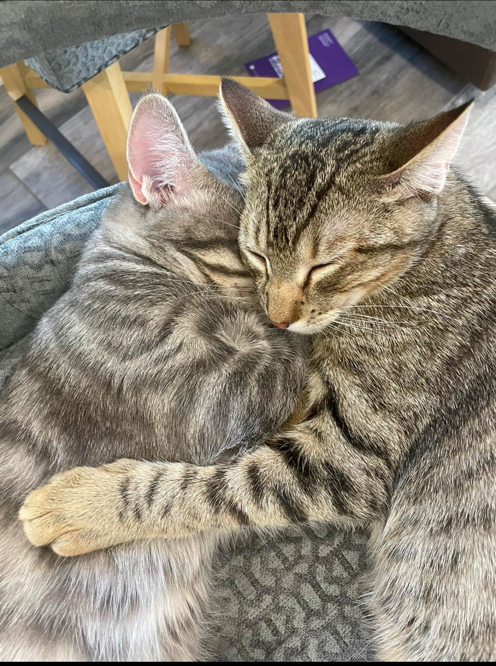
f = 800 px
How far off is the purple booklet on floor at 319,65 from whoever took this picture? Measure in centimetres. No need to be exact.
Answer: It's 135 cm away.
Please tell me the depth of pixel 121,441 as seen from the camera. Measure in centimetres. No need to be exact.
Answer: Approximately 80 cm.
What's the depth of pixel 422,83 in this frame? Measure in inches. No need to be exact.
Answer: I'd estimate 52 in.
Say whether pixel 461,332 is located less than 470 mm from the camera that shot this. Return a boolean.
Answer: False
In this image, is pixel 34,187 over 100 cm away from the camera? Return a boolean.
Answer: True
